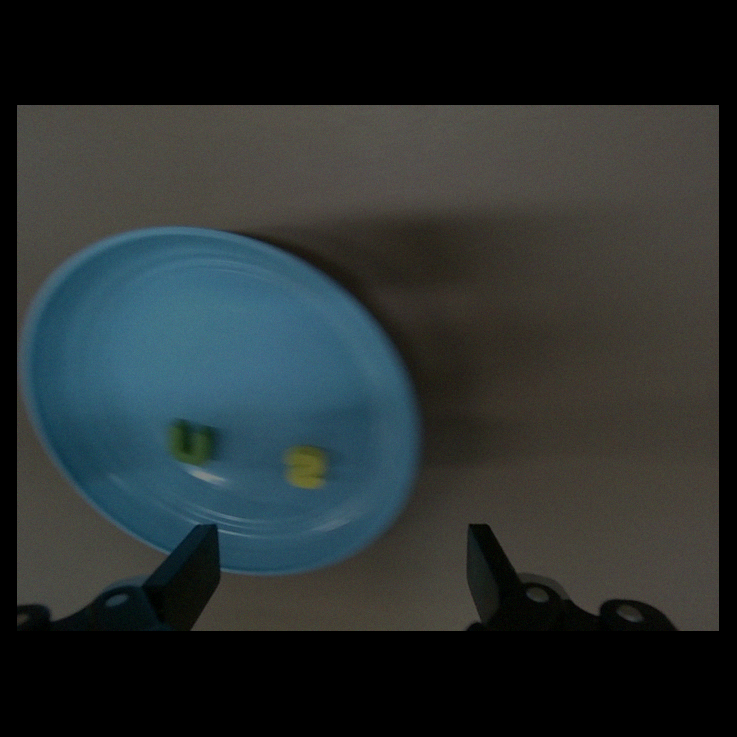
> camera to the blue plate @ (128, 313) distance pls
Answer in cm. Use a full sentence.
The camera's distance to the blue plate @ (128, 313) comes out to 20.5 cm.
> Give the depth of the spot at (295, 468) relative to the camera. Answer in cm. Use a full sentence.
In this image, the depth of the spot at (295, 468) is roughly 23.0 cm.
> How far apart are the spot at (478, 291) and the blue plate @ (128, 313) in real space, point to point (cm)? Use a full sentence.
Measured in 3D, the distance from the spot at (478, 291) to the blue plate @ (128, 313) is 16.7 cm.
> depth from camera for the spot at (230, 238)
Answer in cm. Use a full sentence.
Measured from the camera, the spot at (230, 238) is 16.2 cm away.
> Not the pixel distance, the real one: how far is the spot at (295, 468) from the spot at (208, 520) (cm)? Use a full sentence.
The spot at (208, 520) lies at a distance from the spot at (295, 468) of about 6.9 cm.
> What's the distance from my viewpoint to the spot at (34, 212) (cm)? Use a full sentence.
Relative to the camera, the spot at (34, 212) sits at a depth of 19.6 cm.
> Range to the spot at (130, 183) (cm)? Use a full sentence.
From the viewpoint of this photo, the spot at (130, 183) is 18.6 cm away.
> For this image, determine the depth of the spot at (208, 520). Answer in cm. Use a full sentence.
The spot at (208, 520) lies at roughly 25.1 cm from the camera.
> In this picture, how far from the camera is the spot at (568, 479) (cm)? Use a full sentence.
In camera coordinates, the spot at (568, 479) has a depth of 23.0 cm.
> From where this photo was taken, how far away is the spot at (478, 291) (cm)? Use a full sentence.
From the viewpoint of this photo, the spot at (478, 291) is 19.2 cm away.
